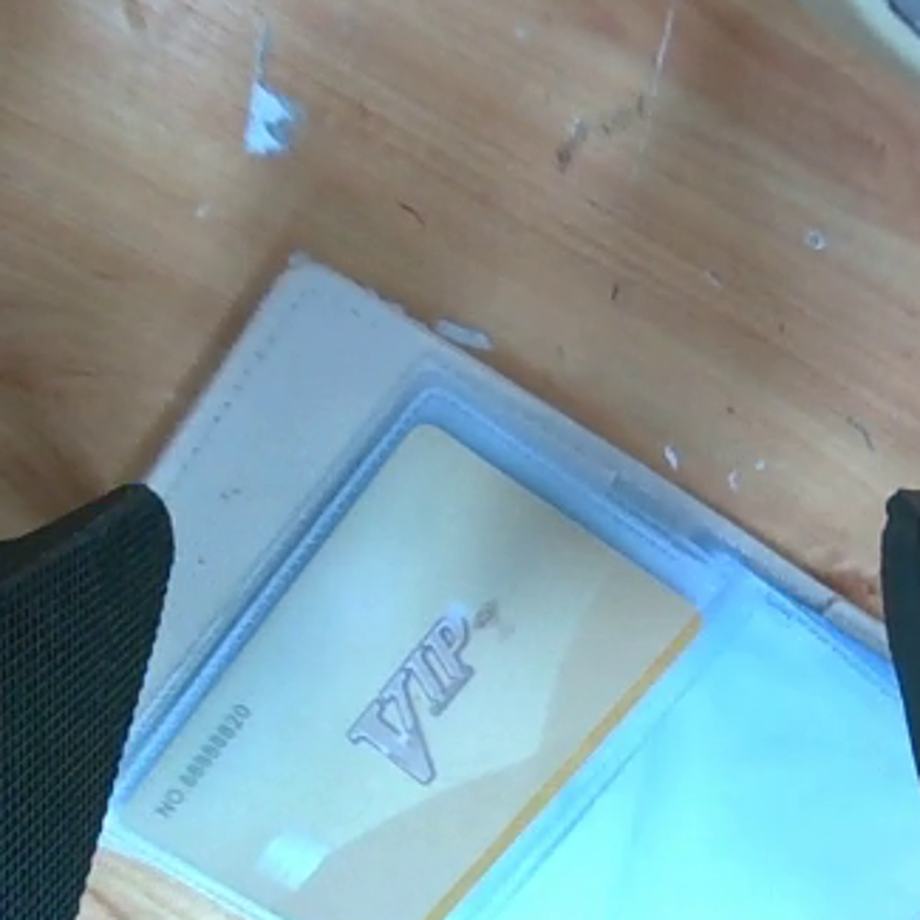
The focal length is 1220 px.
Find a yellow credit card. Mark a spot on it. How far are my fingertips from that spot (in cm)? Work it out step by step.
Where the fingertips would meet: at (521, 522), depth ~ 14.9 cm
Yellow credit card: at (471, 635), depth ~ 19.3 cm
Forward = object depth - fingertip depth = 19.3 - 14.9 = 4.4 cm
Right of the fingertips ~ -1.0 cm
Down from the fingertips ~ 2.4 cm
Total distance = sqrt(forward**2 + right**2 + down**2) = sqrt(4.4**2 + (-1.0)**2 + 2.4**2) = 5.1 cm
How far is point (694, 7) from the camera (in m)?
0.169
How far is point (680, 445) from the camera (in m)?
0.192
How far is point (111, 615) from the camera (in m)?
0.131
